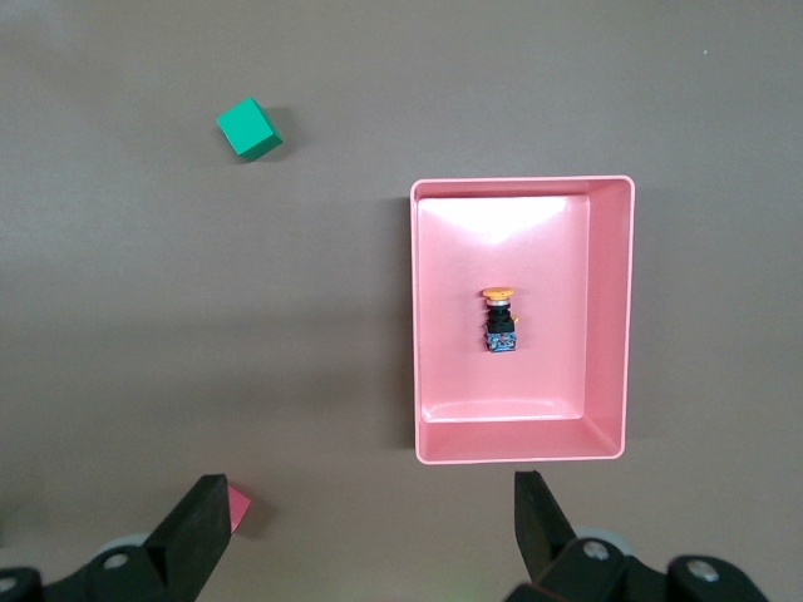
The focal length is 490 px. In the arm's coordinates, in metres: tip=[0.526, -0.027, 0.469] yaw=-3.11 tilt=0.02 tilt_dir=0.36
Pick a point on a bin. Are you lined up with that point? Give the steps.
Bin: pixel (520, 184)
Spot straight below the gripper: (400, 304)
Gap right in the picture ~ 0.138 m
Gap up in the picture ~ 0.142 m
Picture right, in the arm's axes = (cos(yaw), sin(yaw)) = (cos(-3.11), sin(-3.11)) = (-1.000, -0.032)
Picture up, in the arm's axes = (-sin(yaw), cos(yaw)) = (0.032, -1.000)
Move = gap right * picture right + gap up * picture up = 0.138 * (-1.000, -0.032) + 0.142 * (0.032, -1.000) = (-0.133, -0.146) m
Target = tip + move = (0.526, -0.027) + (-0.133, -0.146) = (0.393, -0.173) m
Length of the move = sqrt((-0.133)**2 + (-0.146)**2) = 0.197 m
Lined up (within 0.02 m)? 0.197 >= 0.02, so no
